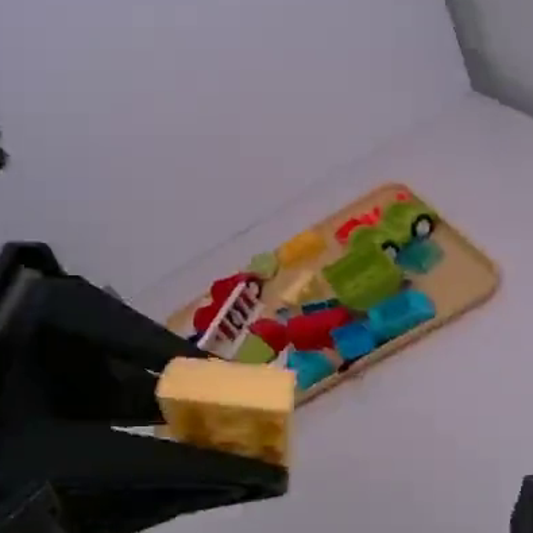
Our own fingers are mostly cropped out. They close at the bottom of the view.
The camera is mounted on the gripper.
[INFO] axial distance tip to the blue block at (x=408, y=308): 36.5 centimeters
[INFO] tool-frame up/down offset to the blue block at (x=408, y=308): down 13.3 centimeters
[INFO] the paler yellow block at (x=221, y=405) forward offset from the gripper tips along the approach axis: 3.5 centimeters
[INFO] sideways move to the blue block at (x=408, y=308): right 10.9 centimeters
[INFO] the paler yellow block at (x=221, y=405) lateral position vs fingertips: left 1.6 centimeters
